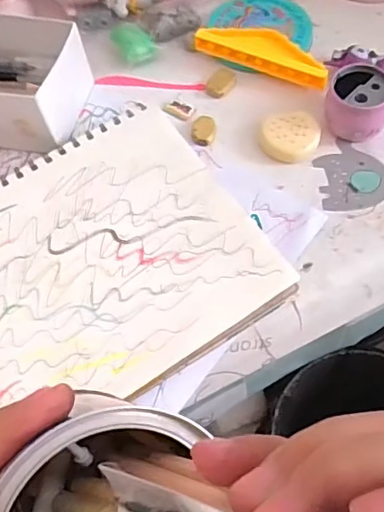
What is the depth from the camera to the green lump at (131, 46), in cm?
50.3
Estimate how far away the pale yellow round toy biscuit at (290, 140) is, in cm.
46.1
